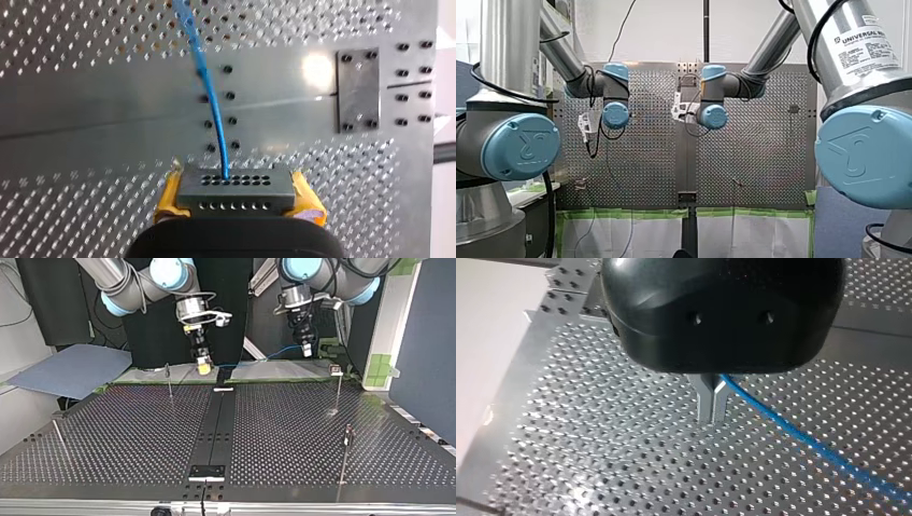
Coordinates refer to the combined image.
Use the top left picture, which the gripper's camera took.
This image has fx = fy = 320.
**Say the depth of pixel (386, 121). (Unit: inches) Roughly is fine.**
Roughly 16 in from the viewpoint.

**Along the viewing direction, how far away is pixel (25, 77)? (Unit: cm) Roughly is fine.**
Roughly 36 cm from the viewpoint.

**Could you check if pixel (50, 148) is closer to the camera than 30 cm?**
no

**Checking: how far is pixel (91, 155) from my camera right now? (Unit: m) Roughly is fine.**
The depth is 0.39 m.

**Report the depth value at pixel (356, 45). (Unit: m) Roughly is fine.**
0.38 m, roughly.

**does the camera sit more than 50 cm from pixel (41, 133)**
no

